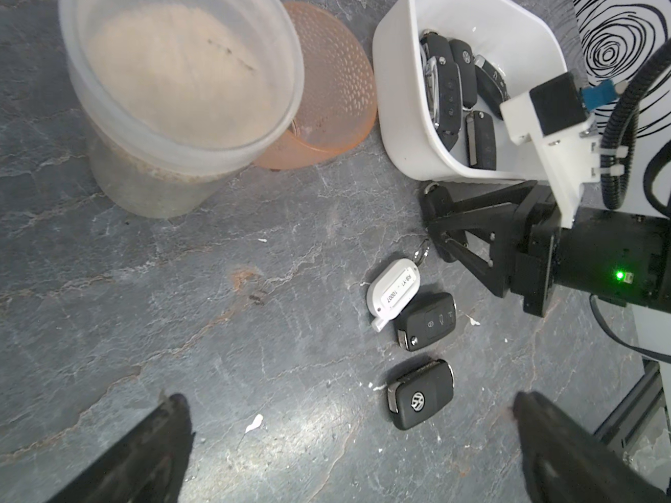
(1) How wide does the black badge key seen at (419, 394) measure (centimetres)?
Solution: ~3.6 centimeters
(2) Could you work out the distance between the black badge key seen at (419, 394) and the larger translucent container seen at (184, 51) (centimetres)?
Solution: ~26.0 centimeters
